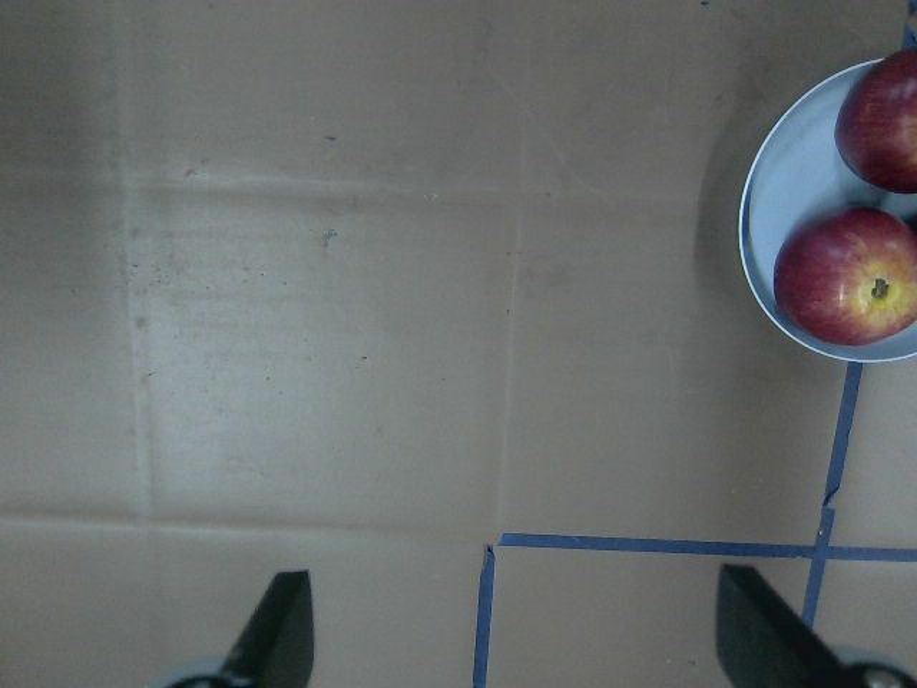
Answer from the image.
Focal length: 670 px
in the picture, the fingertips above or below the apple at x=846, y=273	below
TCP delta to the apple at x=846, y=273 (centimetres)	right by 19.5, up by 7.6 and forward by 21.1
